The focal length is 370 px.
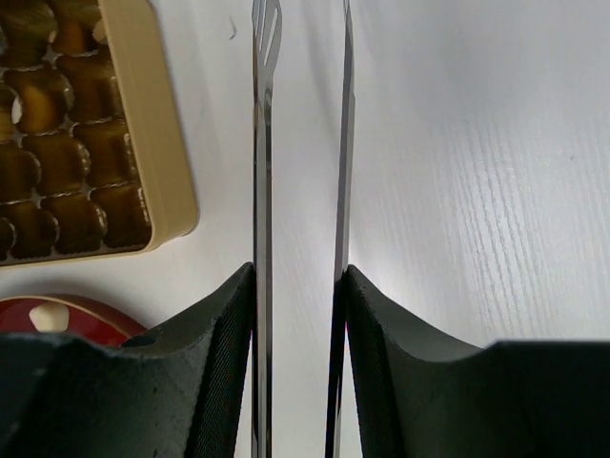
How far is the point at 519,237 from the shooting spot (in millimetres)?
244

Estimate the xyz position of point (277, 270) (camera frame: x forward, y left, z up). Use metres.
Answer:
(0.288, 0.022, -0.032)

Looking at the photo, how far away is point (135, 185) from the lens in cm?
28.4

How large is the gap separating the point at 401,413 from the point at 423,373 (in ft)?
0.06

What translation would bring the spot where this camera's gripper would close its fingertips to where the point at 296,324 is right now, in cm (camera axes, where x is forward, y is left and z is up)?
(14.5, 0.5, -5.8)

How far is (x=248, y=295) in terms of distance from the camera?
116mm

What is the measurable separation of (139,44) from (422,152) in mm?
199

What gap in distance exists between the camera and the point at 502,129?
0.23 metres

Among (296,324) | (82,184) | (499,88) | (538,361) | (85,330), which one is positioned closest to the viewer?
(538,361)

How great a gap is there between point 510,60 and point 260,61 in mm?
160

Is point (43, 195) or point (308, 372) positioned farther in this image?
point (308, 372)

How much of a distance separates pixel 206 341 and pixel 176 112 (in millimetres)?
244

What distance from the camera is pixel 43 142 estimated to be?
26.1 cm

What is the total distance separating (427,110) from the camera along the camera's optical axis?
0.24 metres

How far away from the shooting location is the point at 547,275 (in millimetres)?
245

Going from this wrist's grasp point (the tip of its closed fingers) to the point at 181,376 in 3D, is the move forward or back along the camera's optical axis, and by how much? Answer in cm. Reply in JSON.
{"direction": "back", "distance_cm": 9.4}

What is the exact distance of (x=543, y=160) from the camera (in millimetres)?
232

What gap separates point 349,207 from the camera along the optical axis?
0.868 feet

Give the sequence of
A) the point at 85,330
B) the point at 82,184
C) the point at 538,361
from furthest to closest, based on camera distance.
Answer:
the point at 85,330 > the point at 82,184 > the point at 538,361

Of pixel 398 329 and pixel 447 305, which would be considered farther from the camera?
pixel 447 305

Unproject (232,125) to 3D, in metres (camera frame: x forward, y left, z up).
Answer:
(0.272, 0.054, 0.075)

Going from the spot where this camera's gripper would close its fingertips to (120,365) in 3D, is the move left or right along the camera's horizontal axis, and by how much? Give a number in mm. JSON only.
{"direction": "left", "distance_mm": 19}

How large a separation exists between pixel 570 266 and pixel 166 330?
0.848ft

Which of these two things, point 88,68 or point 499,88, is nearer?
point 499,88

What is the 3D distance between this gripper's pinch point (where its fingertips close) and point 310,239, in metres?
0.13

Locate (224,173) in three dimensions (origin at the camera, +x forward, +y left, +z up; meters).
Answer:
(0.281, 0.062, 0.042)

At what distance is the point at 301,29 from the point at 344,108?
6.0 cm
